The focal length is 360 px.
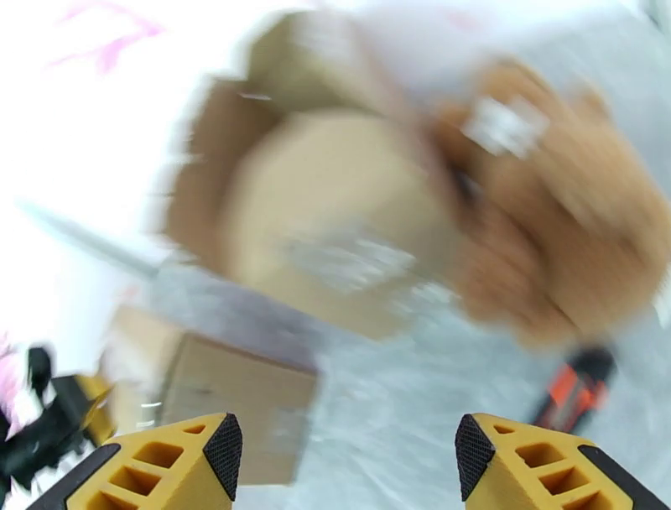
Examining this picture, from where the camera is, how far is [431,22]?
1.165ft

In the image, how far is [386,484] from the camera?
25.7cm

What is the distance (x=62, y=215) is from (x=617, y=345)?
39.42 inches

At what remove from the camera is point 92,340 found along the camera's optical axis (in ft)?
2.098

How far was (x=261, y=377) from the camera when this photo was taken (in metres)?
0.290

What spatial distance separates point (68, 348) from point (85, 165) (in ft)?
1.337

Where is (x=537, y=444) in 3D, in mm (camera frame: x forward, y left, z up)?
(67, -47, -46)

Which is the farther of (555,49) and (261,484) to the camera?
(555,49)

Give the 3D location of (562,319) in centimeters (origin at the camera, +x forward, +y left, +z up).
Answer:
(17.7, -12.8, -3.7)

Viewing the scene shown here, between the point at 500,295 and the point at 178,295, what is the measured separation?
0.646 m

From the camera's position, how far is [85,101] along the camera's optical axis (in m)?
0.408

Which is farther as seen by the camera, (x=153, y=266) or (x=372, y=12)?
(x=153, y=266)

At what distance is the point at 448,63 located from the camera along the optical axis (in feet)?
1.328

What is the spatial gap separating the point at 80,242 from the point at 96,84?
0.457 m

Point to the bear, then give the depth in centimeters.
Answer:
(553, 226), 16.9 centimeters

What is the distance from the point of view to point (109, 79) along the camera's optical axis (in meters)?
0.388

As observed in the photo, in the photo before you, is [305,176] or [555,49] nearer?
[305,176]

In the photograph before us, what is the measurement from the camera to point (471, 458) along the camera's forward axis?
0.078m
